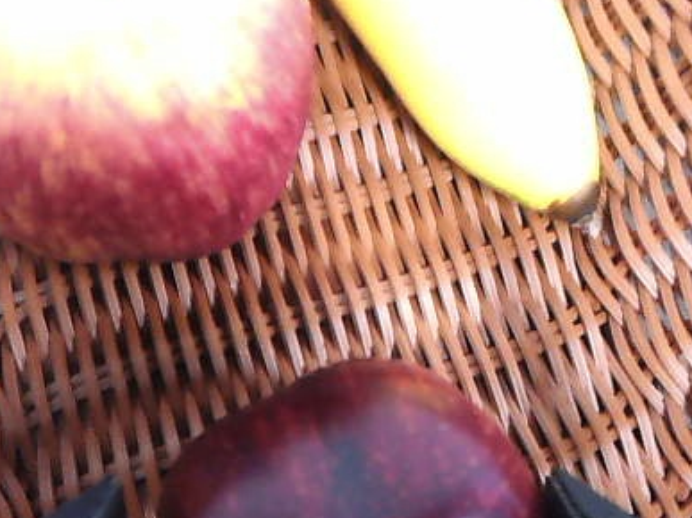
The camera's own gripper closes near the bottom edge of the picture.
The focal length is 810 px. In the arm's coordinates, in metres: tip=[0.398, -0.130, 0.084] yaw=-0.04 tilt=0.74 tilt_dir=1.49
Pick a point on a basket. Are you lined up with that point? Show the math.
Basket: pixel (682, 338)
Spot straight below the gripper: (343, 497)
Offset right in the image ~ 0.072 m
Offset up in the image ~ 0.037 m
Image right, in the arm's axes = (cos(yaw), sin(yaw)) = (cos(-0.04), sin(-0.04)) = (0.999, -0.040)
Image up, in the arm's axes = (-sin(yaw), cos(yaw)) = (0.040, 0.999)
Move = offset right * image right + offset up * image up = 0.072 * (0.999, -0.040) + 0.037 * (0.040, 0.999) = (0.073, 0.034) m
Goal = tip + move = (0.398, -0.130) + (0.073, 0.034) = (0.471, -0.096) m
Length of the move = sqrt(0.073**2 + 0.034**2) = 0.081 m
Lined up (within 0.02 m)? 0.081 >= 0.02, so no
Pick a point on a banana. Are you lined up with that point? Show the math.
Banana: pixel (440, 24)
Spot straight below the gripper: (343, 497)
Offset right in the image ~ 0.019 m
Offset up in the image ~ 0.092 m
Image right, in the arm's axes = (cos(yaw), sin(yaw)) = (cos(-0.04), sin(-0.04)) = (0.999, -0.040)
Image up, in the arm's axes = (-sin(yaw), cos(yaw)) = (0.040, 0.999)
Move = offset right * image right + offset up * image up = 0.019 * (0.999, -0.040) + 0.092 * (0.040, 0.999) = (0.023, 0.091) m
Goal = tip + move = (0.398, -0.130) + (0.023, 0.091) = (0.421, -0.039) m
Length of the move = sqrt(0.023**2 + 0.091**2) = 0.094 m
Lined up (within 0.02 m)? 0.094 >= 0.02, so no
